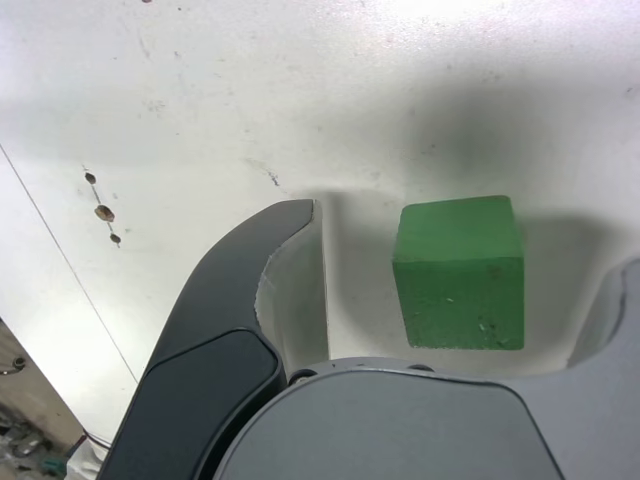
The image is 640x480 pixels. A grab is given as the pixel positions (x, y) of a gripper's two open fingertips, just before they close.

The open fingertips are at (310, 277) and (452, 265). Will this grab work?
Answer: No

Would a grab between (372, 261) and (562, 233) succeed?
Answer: Yes

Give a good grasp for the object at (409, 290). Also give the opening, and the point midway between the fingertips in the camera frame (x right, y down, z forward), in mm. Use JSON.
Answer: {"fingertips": [[379, 259], [548, 250]], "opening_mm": 61, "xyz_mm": [54, 6, 149]}

